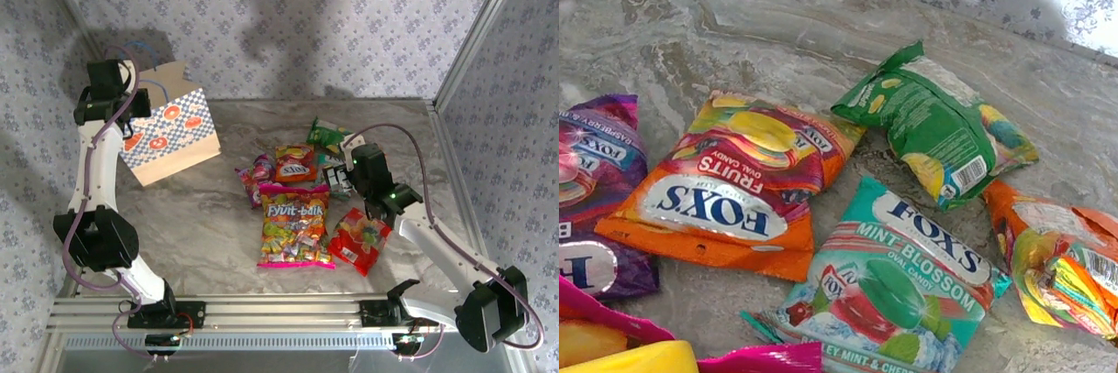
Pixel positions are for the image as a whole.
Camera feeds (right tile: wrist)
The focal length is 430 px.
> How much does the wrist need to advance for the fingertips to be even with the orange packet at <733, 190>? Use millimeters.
about 192 mm
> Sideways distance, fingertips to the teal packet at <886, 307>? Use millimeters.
left by 11 mm
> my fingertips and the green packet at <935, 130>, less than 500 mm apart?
yes
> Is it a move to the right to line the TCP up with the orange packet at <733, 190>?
no
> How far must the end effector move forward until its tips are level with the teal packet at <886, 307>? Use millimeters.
about 137 mm
